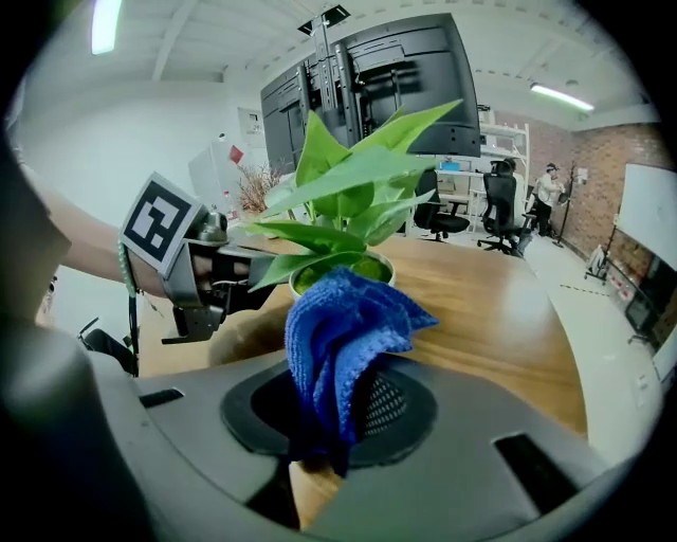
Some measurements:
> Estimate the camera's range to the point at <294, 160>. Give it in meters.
0.782m.
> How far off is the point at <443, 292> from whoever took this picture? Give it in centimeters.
21.1cm.
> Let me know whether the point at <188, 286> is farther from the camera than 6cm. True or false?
True.
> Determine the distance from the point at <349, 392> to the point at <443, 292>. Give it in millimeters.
211mm.
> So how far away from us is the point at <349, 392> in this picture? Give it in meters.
0.068m.
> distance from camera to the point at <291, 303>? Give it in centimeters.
23.5cm.
